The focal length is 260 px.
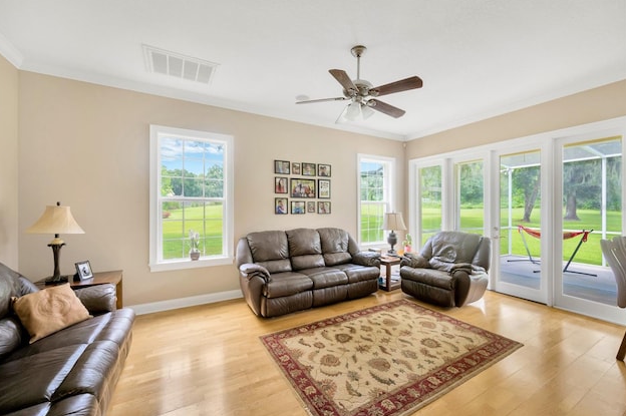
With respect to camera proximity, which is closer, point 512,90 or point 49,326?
point 49,326

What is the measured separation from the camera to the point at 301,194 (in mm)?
4462

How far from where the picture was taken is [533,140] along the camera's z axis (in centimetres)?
375

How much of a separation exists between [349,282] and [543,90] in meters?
3.66

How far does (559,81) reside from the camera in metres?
3.23

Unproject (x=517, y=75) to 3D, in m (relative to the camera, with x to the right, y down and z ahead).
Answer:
(2.40, -1.56, 3.07)

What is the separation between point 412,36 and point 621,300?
3.06 m

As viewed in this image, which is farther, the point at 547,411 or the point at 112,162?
the point at 112,162

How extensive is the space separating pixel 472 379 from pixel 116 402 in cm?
263

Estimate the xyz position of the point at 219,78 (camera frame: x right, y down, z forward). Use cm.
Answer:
(-114, -157, 314)

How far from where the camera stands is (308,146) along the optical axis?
455 cm

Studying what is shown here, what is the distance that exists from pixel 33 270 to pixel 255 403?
9.49ft

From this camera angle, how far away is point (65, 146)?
115 inches

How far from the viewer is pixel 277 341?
103 inches

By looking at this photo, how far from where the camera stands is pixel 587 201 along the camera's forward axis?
3313 mm

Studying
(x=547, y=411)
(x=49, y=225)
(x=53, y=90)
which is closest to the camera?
(x=547, y=411)

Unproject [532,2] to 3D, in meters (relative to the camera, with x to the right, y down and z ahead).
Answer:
(1.64, -1.54, 1.95)

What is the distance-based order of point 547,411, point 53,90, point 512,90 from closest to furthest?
point 547,411 < point 53,90 < point 512,90

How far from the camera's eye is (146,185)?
331cm

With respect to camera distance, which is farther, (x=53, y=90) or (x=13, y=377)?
(x=53, y=90)

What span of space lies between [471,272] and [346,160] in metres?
2.74

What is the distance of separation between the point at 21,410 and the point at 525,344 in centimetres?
369

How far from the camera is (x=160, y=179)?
3.44 m
